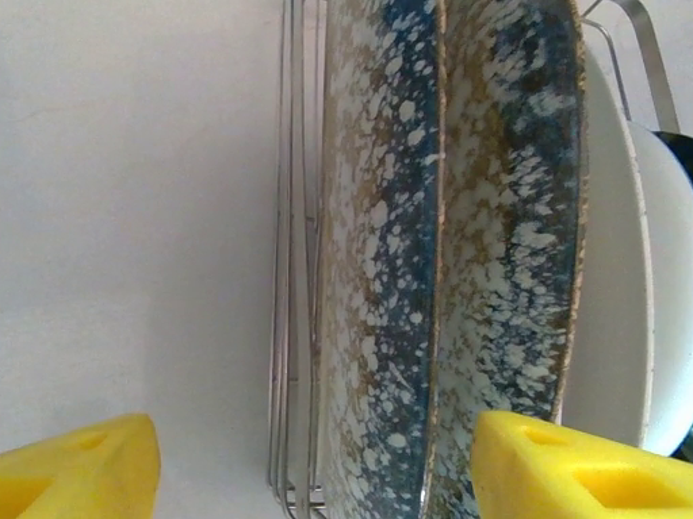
<question>Suppose the arm on whichever side of the frame is closer handles the speckled plate at pixel (471,33). Is that the left-side arm?</question>
<answer>no</answer>
<question>If you cut the picture in two and binned the half with the part of the speckled plate at pixel (471,33), which half, left or right, did you bin?</question>
<answer>right</answer>
